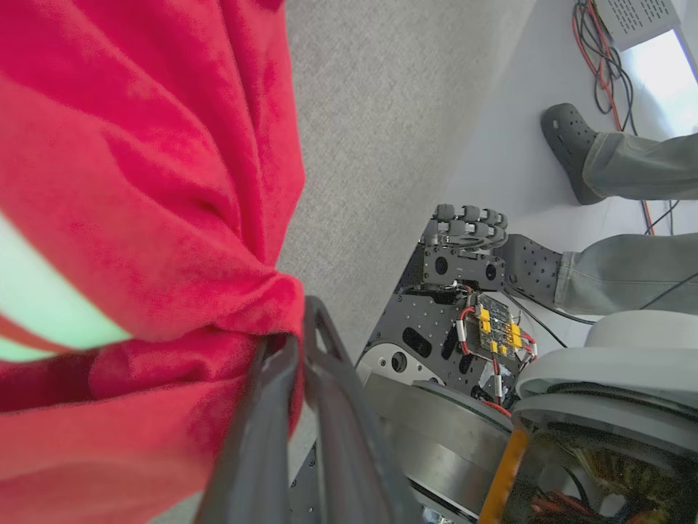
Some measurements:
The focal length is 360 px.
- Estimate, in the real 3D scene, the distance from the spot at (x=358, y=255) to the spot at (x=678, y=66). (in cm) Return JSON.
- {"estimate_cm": 171.4}
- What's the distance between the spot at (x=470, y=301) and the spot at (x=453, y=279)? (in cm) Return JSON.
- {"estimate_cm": 7.7}
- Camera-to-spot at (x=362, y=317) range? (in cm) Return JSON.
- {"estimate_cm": 20.6}
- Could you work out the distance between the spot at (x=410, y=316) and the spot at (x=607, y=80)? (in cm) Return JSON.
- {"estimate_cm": 99.0}
